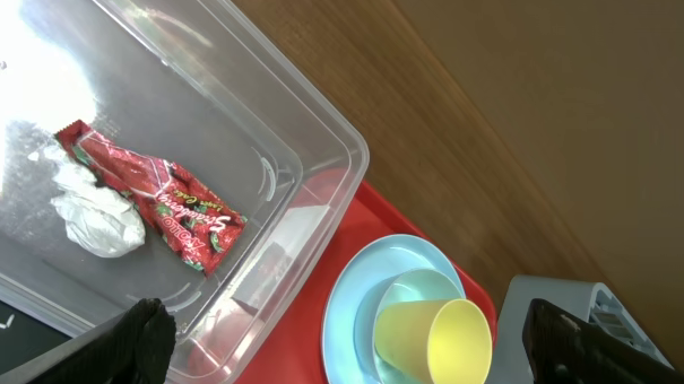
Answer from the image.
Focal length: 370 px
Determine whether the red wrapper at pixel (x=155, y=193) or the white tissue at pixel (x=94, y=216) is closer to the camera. The white tissue
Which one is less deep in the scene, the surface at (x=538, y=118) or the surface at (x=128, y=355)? The surface at (x=128, y=355)
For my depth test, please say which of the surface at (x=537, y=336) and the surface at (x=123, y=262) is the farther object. The surface at (x=123, y=262)
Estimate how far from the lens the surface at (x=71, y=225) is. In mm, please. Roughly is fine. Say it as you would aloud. Two hundred twenty-seven millimetres
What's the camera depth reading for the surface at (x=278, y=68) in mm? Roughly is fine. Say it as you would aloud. Two hundred forty-two millimetres
